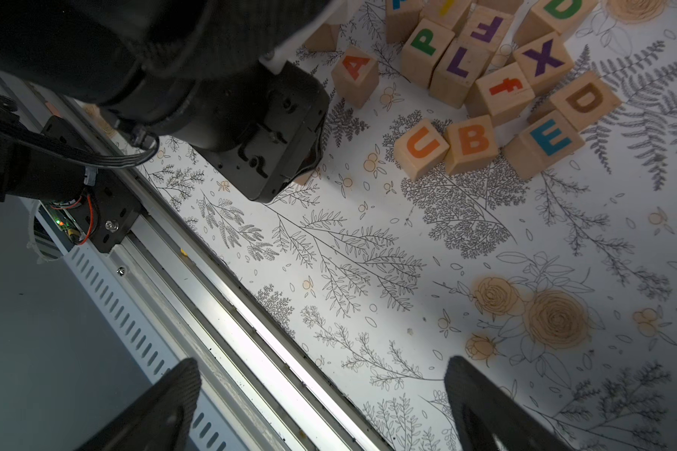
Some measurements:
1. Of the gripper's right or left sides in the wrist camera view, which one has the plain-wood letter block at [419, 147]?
right
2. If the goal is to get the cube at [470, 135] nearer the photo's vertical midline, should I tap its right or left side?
right
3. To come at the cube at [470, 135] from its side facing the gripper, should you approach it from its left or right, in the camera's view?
left
